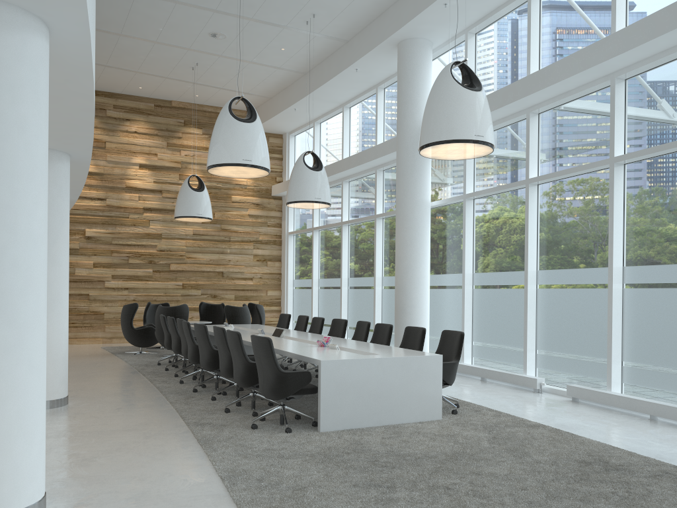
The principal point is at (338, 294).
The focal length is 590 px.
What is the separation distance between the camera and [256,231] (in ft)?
56.6

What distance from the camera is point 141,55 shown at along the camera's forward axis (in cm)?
1318

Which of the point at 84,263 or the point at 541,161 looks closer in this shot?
the point at 541,161

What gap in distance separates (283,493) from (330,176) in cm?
1126

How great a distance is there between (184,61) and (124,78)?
2.12 meters

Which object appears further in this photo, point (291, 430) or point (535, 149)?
point (535, 149)

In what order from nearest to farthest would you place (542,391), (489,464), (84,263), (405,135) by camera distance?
1. (489,464)
2. (542,391)
3. (405,135)
4. (84,263)

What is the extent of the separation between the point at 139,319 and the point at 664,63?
13359 millimetres

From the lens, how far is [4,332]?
344 cm

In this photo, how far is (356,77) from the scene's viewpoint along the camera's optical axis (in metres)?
12.8

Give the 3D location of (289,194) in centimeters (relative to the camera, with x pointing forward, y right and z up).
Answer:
(1105, -93, 189)

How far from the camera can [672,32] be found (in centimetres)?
638

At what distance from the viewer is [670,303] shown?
6.93 metres

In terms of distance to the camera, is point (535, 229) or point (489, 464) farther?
point (535, 229)

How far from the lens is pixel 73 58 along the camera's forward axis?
4250mm

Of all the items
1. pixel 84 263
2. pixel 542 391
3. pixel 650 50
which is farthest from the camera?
pixel 84 263

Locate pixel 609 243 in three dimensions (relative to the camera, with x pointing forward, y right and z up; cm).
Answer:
(757, 350, 66)

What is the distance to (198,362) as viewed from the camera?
8.80 metres

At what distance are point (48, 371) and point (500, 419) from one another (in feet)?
17.5

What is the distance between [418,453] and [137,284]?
12.5 m

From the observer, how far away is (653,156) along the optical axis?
7.13 m

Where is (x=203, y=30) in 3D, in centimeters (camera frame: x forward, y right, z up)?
(1188, -273, 534)

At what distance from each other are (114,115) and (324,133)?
5638 mm
